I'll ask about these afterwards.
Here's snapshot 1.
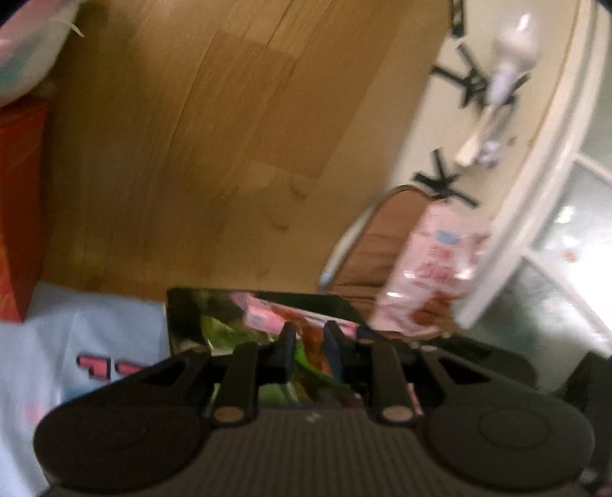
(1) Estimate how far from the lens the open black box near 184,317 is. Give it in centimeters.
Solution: about 20.8 cm
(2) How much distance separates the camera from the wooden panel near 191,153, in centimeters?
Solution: about 25.8 cm
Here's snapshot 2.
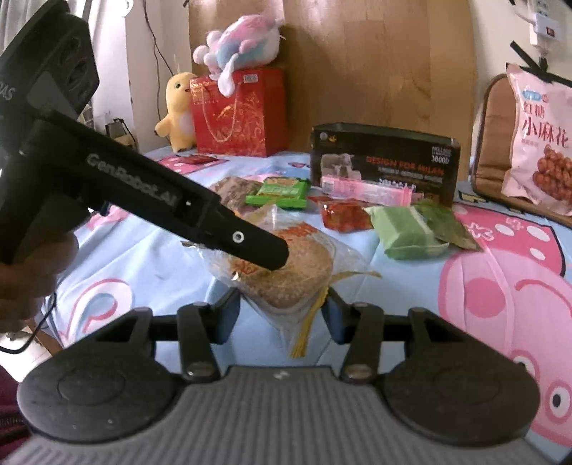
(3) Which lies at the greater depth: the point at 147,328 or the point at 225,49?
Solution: the point at 225,49
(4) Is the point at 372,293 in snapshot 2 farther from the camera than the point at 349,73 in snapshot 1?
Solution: no
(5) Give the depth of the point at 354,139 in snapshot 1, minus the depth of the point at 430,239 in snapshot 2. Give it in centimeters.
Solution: 10.6 cm
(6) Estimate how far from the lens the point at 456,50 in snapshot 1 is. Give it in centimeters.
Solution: about 29.3 cm
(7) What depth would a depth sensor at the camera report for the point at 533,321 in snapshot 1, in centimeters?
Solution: about 48.9 cm
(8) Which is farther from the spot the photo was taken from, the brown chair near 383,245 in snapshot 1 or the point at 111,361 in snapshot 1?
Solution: the brown chair near 383,245 in snapshot 1
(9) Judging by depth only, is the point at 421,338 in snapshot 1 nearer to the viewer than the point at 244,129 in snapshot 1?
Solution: no
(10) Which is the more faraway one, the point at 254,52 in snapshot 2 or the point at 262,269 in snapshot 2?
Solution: the point at 254,52 in snapshot 2
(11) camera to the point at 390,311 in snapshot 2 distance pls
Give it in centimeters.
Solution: about 16.6 cm
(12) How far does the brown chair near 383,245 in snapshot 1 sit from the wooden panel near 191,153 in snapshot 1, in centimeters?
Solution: about 30.9 cm
